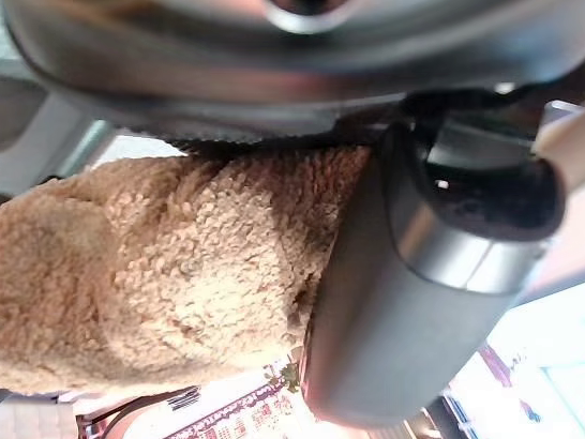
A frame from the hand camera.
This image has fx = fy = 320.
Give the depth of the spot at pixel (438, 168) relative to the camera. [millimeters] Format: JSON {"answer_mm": 61}
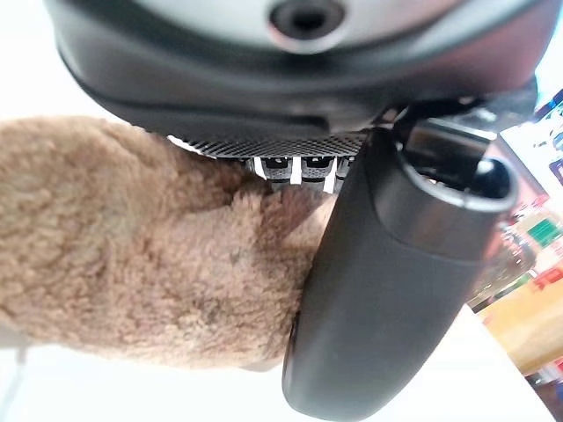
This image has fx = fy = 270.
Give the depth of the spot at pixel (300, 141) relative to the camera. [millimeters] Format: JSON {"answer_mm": 73}
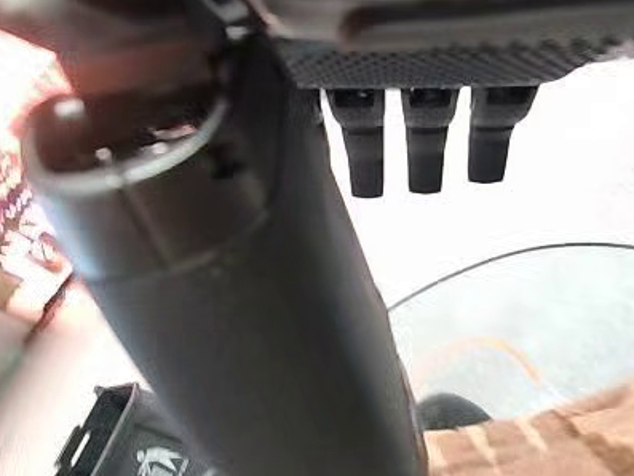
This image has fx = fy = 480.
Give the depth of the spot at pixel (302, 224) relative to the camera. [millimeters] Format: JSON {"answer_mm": 67}
